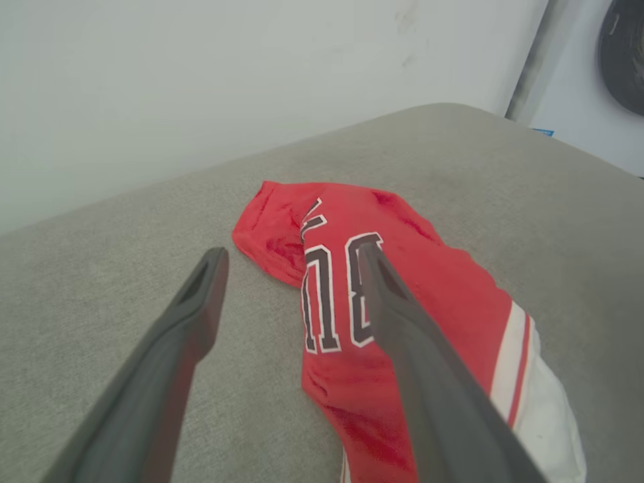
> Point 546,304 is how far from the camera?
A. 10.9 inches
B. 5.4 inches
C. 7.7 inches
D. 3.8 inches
A
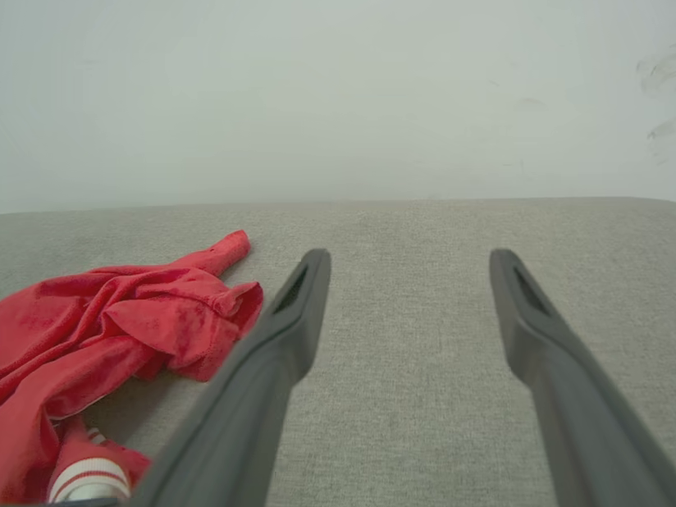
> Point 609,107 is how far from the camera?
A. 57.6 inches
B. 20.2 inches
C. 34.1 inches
B
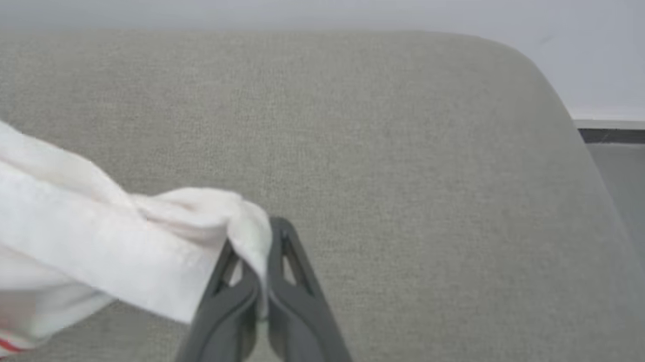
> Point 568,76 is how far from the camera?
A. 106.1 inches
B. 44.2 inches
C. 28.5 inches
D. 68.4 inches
C
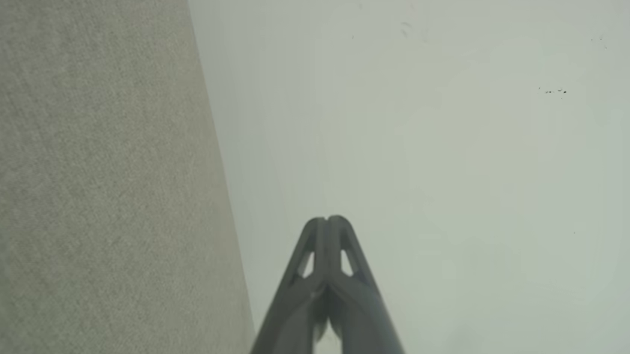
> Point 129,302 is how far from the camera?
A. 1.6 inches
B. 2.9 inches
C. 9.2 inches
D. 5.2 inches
C
